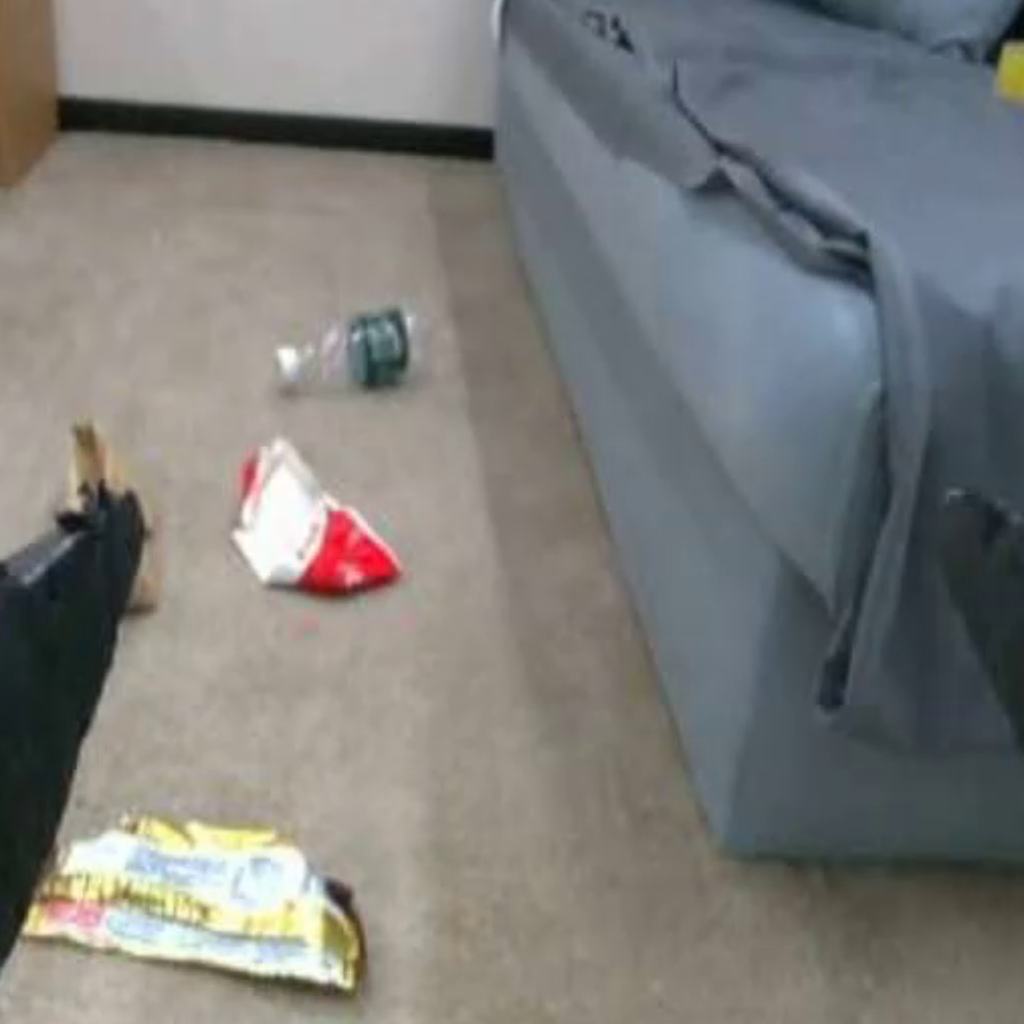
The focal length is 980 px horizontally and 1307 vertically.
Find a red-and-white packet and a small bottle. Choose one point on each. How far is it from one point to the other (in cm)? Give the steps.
Red-and-white packet: pixel (299, 540), depth ≈ 83.0 cm
Small bottle: pixel (360, 352), depth ≈ 110.6 cm
Gap across the image ≈ 15.8 cm
Depth gap = 110.6 - 83.0 = 27.6 cm
Distance = √(gap across the image² + depth gap²) = √(15.8² + 27.6²) = 31.8 cm
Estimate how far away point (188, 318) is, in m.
1.240
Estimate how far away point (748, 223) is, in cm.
59.1
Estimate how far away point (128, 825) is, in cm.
61.2
